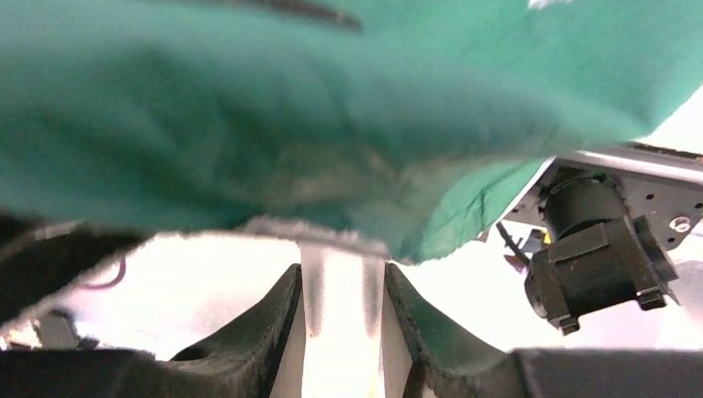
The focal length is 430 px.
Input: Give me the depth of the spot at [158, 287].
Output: 23.6 in.
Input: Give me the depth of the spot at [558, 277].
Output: 11.1 in.
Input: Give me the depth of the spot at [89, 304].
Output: 26.1 in.
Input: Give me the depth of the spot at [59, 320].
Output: 27.4 in.
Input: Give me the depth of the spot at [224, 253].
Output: 20.8 in.
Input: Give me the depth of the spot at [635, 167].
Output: 14.4 in.
